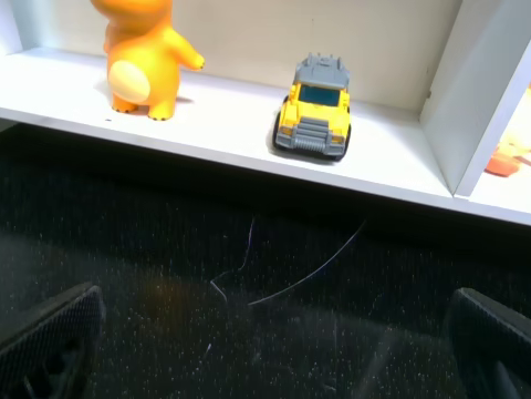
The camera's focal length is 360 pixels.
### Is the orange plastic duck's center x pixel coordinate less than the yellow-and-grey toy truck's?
Yes.

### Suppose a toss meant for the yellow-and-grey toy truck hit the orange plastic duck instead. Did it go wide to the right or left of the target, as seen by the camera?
Left.

